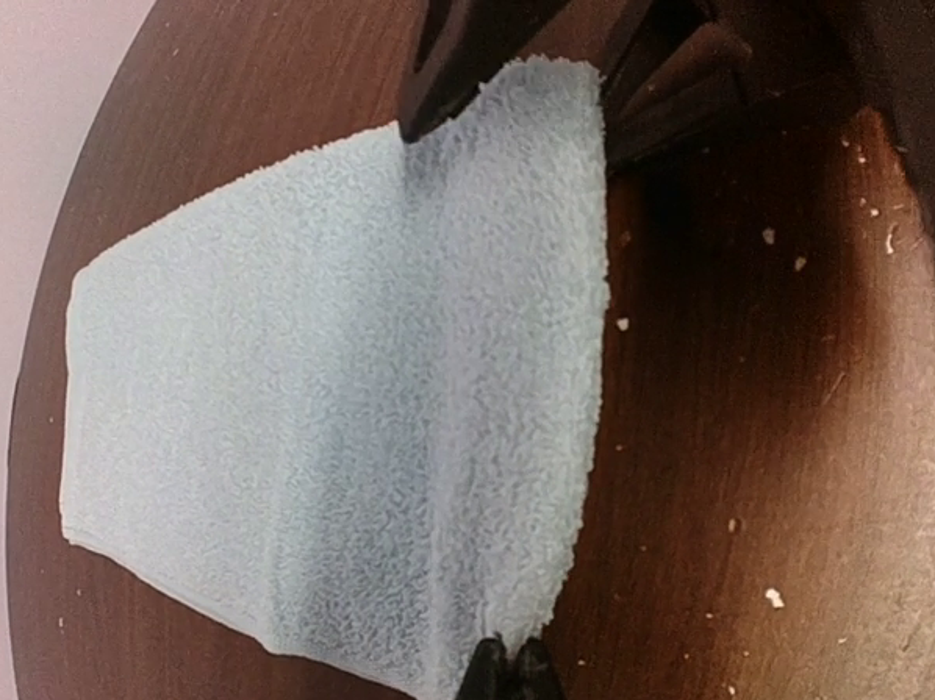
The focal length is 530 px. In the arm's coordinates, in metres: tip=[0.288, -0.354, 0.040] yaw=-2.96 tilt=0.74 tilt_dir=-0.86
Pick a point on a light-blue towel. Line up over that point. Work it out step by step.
Light-blue towel: pixel (333, 367)
Where the gripper would land: (559, 631)
Error right in the picture ≈ -0.060 m
Error up in the picture ≈ 0.067 m
Picture right, in the arm's axes = (cos(yaw), sin(yaw)) = (cos(-2.96), sin(-2.96)) = (-0.984, -0.181)
Picture up, in the arm's axes = (-sin(yaw), cos(yaw)) = (0.181, -0.984)
Move = error right × picture right + error up × picture up = -0.060 × (-0.984, -0.181) + 0.067 × (0.181, -0.984) = (0.071, -0.055) m
Goal = tip + move = (0.288, -0.354) + (0.071, -0.055) = (0.359, -0.409) m
Length of the move = √(0.071² + (-0.055)²) = 0.090 m
Lined up already (within 0.02 m)? 0.090 ≥ 0.02, so no
